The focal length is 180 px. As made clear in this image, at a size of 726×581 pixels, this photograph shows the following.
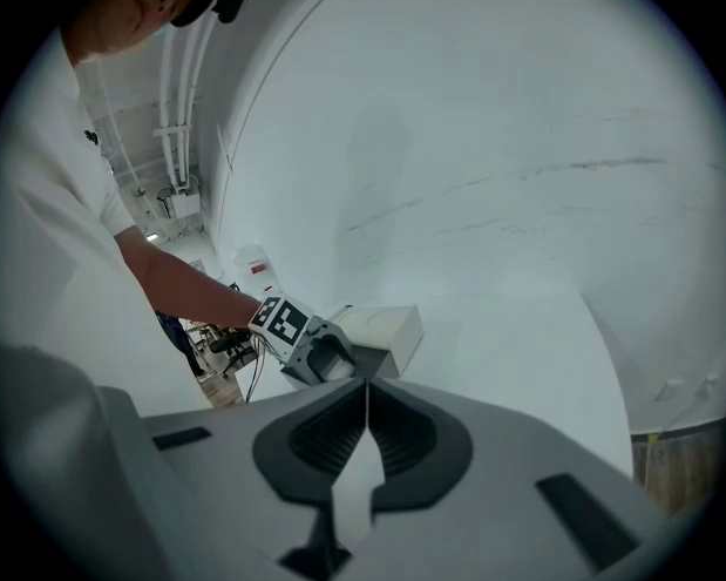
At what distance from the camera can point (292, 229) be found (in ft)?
3.100

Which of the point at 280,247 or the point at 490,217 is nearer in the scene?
the point at 490,217

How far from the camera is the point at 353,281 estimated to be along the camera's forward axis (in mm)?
800

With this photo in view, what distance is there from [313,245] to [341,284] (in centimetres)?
25.0

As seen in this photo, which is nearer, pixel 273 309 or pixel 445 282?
pixel 273 309

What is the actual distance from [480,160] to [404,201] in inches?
9.46

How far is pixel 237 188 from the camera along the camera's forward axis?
4.140 ft

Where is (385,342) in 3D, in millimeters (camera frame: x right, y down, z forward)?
(42, 97, 324)

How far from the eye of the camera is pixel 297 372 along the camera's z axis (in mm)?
290

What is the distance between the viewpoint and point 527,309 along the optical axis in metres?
0.317

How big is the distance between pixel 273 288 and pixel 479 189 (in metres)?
1.497

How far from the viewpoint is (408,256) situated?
1.875 ft

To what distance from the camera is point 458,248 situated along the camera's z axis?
0.457m

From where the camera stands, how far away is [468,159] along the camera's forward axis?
0.340 meters

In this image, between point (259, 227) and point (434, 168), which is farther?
point (259, 227)

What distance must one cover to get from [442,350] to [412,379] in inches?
3.55

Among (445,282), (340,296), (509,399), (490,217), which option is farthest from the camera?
(340,296)

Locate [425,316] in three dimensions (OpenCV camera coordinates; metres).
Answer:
(0.172, 0.072, 0.472)

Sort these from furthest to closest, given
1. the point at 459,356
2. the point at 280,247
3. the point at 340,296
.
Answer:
1. the point at 280,247
2. the point at 340,296
3. the point at 459,356

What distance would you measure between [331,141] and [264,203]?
732 millimetres

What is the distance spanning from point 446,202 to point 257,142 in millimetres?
1195

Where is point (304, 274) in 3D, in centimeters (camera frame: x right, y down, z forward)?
(-36.1, -10.1, 106.3)

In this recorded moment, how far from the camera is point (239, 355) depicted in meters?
1.956
